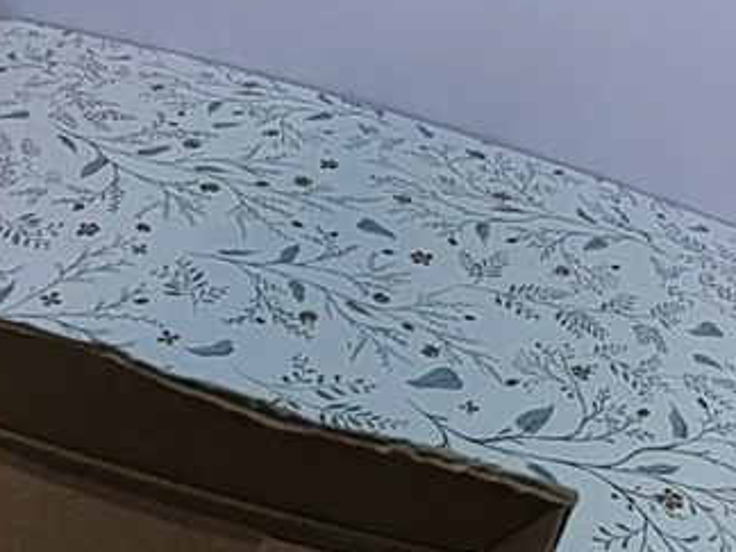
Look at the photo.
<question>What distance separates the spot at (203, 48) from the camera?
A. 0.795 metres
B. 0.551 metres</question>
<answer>A</answer>
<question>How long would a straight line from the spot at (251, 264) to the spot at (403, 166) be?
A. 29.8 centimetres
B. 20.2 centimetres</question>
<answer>B</answer>
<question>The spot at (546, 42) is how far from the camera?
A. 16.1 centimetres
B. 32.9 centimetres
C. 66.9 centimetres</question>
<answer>C</answer>
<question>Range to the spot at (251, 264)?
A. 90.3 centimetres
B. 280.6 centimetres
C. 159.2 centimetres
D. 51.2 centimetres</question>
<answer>D</answer>
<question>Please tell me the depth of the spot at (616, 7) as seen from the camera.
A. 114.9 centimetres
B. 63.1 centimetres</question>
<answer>B</answer>
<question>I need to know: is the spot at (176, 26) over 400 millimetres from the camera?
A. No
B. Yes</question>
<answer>B</answer>
